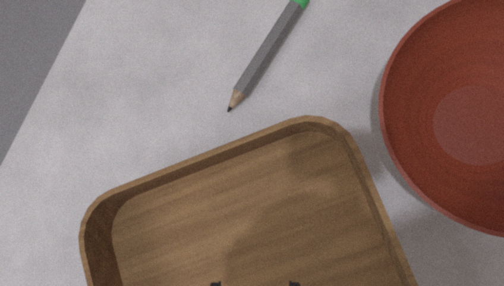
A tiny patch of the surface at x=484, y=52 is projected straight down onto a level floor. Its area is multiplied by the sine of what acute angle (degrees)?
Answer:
47
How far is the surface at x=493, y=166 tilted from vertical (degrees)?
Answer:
54
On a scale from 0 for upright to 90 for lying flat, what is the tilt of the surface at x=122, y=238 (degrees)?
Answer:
90
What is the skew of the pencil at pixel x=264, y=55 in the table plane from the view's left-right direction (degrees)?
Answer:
57
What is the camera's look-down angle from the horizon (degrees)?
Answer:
76
